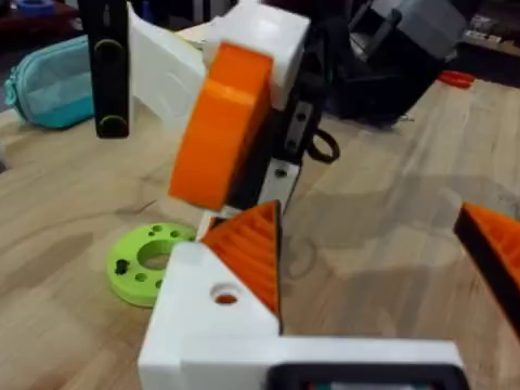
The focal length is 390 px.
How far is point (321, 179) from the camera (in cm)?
50.8
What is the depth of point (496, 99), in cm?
78.9
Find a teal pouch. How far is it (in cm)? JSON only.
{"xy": [48, 90], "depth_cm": 52.6}
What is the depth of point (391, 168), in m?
0.545
